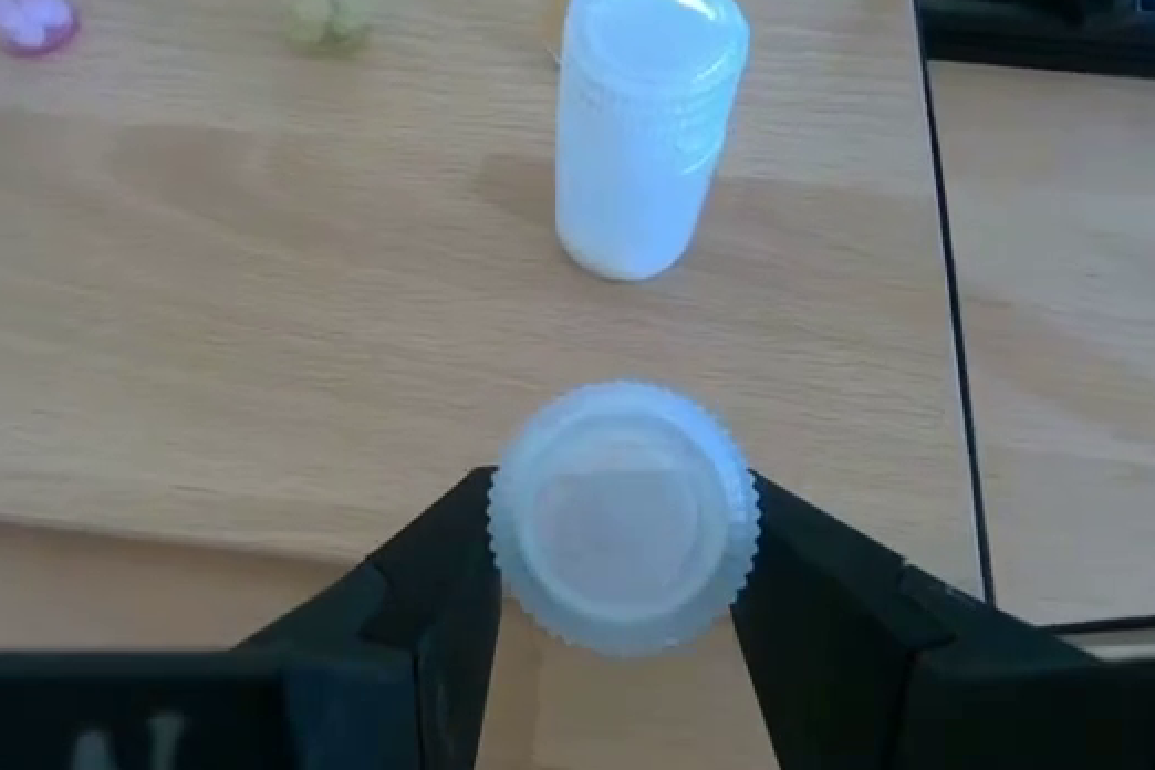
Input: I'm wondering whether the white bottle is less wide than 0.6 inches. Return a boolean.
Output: False
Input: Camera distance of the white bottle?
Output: 3.4 inches.
